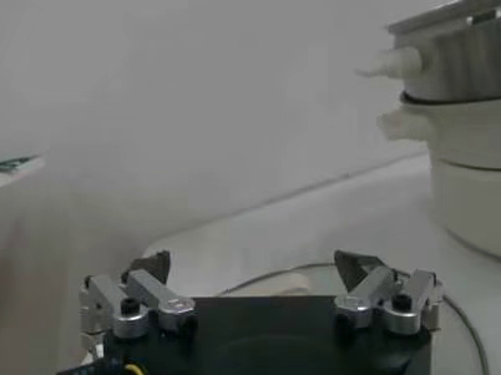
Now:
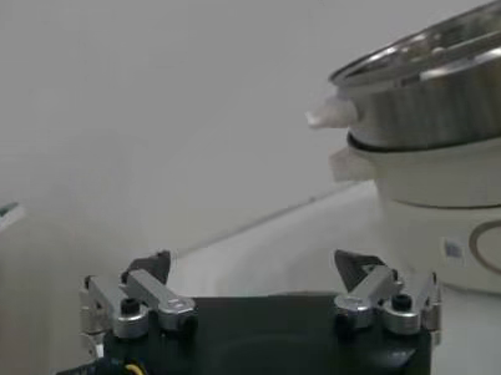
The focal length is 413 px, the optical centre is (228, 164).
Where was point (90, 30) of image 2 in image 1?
out of view
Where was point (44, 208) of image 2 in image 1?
[65, 164]
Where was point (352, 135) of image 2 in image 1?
[406, 93]
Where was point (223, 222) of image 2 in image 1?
[249, 192]
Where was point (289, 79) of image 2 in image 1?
[331, 42]
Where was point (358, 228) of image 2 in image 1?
[397, 203]
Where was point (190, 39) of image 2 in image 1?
out of view
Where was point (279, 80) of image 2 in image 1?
[320, 43]
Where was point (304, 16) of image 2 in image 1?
out of view
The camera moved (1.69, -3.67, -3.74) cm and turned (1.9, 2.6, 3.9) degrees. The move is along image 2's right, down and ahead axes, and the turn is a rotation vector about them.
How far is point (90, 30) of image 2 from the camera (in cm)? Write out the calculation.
In image 1: out of view, so can't triangulate
Estimated depth ≈ 70.0 cm
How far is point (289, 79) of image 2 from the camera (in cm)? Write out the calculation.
In image 1: (331, 42)
Lens distortion: small
Corrected for the turn = (331, 42) rotated by (-1.9, -2.6, -3.9) degrees = (303, 52)
Disparity in y = 52 - 79 = -27 px
Pixels from centre = 52 - 164 = -112 px
Depth = (focal length * move down - pixels from centre * move ahead) / disparity = (413 * (-3.67) - (-112) * (-3.74)) / (-27) = (-1515.71 - 418.88) / (-27) = -1934.59 / (-27) = 71.7 cm
